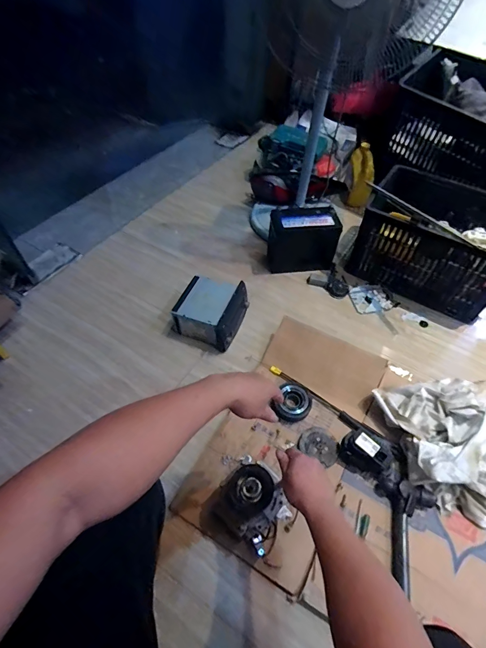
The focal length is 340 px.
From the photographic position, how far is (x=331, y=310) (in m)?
1.207

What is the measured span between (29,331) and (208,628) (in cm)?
89.9

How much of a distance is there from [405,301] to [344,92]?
129.3 cm

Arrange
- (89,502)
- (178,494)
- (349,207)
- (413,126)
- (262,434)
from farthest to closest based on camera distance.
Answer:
(349,207)
(413,126)
(262,434)
(178,494)
(89,502)

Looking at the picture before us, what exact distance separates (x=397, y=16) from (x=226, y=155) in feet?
3.476

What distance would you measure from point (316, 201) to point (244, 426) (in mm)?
1082

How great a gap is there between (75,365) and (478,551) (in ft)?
3.718

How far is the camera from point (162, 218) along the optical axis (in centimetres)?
144.8

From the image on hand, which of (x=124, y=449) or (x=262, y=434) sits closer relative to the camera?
(x=124, y=449)

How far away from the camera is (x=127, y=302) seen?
48.39 inches

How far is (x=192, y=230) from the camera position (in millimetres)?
1487

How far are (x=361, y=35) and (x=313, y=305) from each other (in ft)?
4.689

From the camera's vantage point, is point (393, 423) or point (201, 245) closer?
point (393, 423)

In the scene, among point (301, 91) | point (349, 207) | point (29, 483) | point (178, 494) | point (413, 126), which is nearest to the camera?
point (29, 483)

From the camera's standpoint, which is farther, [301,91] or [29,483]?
[301,91]

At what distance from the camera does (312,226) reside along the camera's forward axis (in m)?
1.205

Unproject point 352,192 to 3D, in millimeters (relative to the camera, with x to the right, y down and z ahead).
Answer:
(513, -620, 1614)

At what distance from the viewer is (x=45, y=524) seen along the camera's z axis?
0.965 feet

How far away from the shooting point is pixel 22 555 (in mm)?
275

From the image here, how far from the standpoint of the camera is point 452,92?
1.292 metres

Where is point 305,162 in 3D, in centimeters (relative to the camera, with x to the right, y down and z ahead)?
(24.9, -64.6, 136.9)

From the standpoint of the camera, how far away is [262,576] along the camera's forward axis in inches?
28.93

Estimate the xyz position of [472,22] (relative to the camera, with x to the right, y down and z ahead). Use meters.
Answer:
(0.983, -1.291, 1.470)
